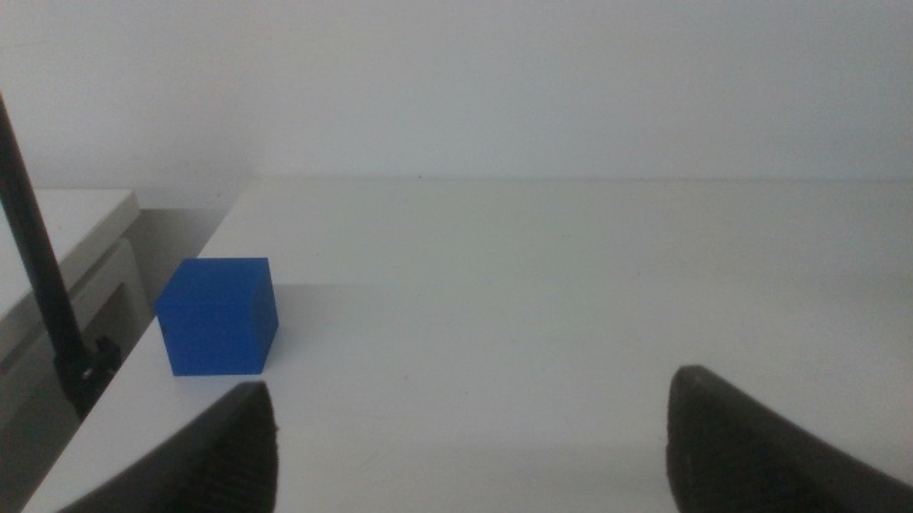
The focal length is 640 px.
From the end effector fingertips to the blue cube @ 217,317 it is 11.1 inches.
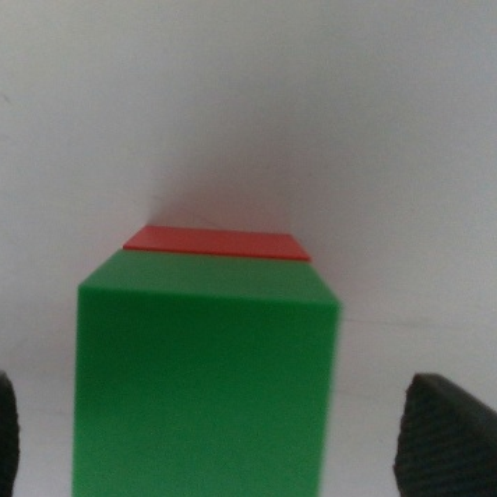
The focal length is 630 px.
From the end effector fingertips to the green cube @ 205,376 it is 0.3 inches.
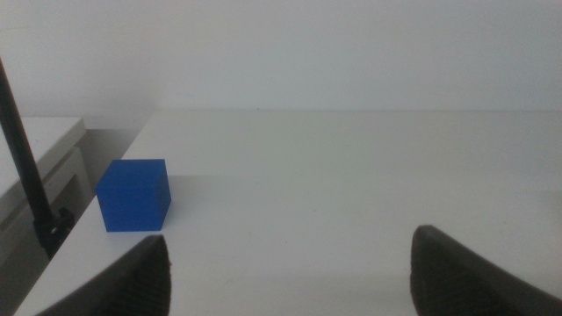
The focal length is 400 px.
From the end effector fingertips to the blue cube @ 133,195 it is 11.2 inches.
